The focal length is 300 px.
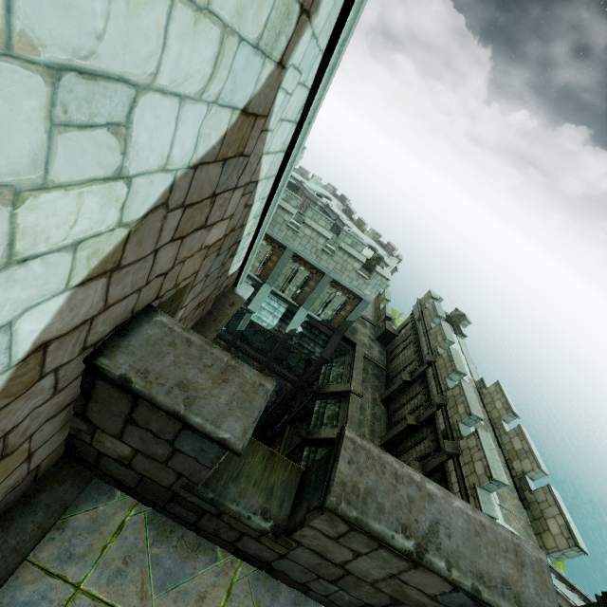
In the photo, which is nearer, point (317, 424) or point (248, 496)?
point (248, 496)

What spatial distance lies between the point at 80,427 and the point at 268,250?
19325 mm

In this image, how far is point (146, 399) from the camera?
2148 millimetres

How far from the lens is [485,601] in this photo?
240 cm

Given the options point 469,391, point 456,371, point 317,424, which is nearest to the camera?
point 469,391

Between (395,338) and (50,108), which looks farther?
(395,338)

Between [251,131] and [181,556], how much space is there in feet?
12.6

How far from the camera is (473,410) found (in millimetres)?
13812

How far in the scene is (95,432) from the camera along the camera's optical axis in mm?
2580

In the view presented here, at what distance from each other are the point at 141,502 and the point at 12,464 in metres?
1.31

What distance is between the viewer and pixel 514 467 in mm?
14148

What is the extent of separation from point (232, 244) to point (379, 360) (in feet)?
72.9

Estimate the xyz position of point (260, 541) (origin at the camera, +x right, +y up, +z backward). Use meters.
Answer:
(-0.40, -2.22, -2.83)

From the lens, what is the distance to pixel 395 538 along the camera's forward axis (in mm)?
2344

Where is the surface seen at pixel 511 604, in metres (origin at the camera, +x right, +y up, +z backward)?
(1.69, -2.44, -2.46)

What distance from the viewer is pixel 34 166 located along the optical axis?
97 cm

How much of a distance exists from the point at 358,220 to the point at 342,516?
52.6m

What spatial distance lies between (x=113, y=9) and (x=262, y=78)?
1.29 meters

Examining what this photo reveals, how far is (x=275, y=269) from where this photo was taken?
2166 centimetres

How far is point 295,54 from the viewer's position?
224cm

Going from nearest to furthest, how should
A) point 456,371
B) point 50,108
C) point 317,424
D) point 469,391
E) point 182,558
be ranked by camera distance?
1. point 50,108
2. point 182,558
3. point 469,391
4. point 456,371
5. point 317,424

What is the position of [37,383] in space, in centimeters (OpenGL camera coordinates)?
(-154, -46, -176)

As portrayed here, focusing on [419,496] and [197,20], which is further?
[419,496]
